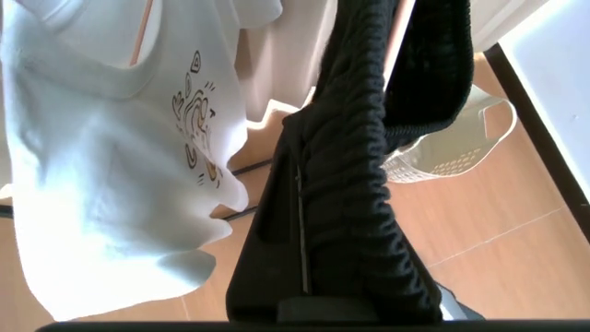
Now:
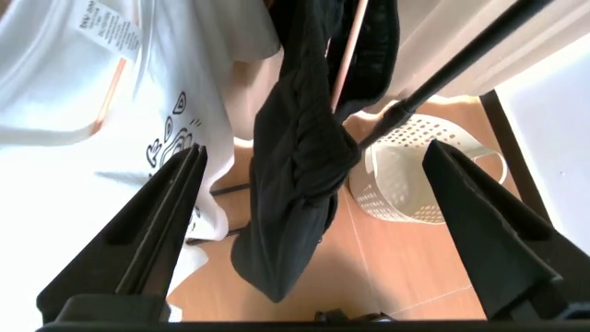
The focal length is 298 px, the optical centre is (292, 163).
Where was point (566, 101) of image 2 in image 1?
[574, 42]
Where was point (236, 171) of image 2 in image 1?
[250, 149]
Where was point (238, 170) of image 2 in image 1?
[252, 148]
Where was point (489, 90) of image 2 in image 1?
[493, 44]
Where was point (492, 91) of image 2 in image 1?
[496, 45]
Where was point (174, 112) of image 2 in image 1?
[191, 69]
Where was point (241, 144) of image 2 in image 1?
[252, 125]
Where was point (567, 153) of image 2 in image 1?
[579, 96]
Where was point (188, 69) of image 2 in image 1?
[200, 27]
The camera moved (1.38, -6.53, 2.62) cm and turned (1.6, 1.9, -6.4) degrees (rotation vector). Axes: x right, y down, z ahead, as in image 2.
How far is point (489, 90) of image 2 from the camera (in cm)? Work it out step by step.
Match in image 1: (493, 44)
Lens distortion: small
Corrected for the turn = (493, 44) rotated by (-1.6, -1.9, 6.4) degrees = (488, 78)
Disparity in y = 78 − 90 = -12 px
Pixels from centre = 78 − 163 = -85 px
Depth = (focal length × move down − pixels from centre × move ahead) / disparity = (298 × (-6.53) − (-85) × 2.62) / (-12) = (-1945.94 − (-222.7)) / (-12) = -1723.24 / (-12) = 143.6 cm
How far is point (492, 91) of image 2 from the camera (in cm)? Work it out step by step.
Match in image 1: (496, 45)
Lens distortion: small
Corrected for the turn = (496, 45) rotated by (-1.6, -1.9, 6.4) degrees = (491, 79)
Disparity in y = 79 − 91 = -12 px
Pixels from centre = 79 − 163 = -84 px
Depth = (focal length × move down − pixels from centre × move ahead) / disparity = (298 × (-6.53) − (-84) × 2.62) / (-12) = (-1945.94 − (-220.08)) / (-12) = -1725.86 / (-12) = 143.8 cm
